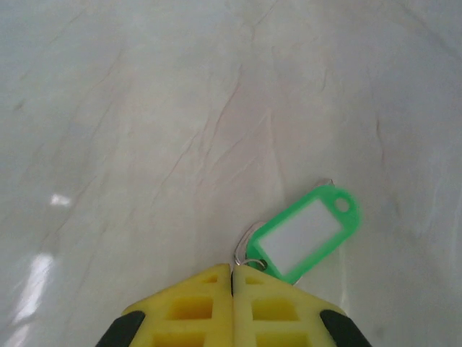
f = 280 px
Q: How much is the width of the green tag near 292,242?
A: 22 mm
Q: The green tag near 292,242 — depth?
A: 106 mm
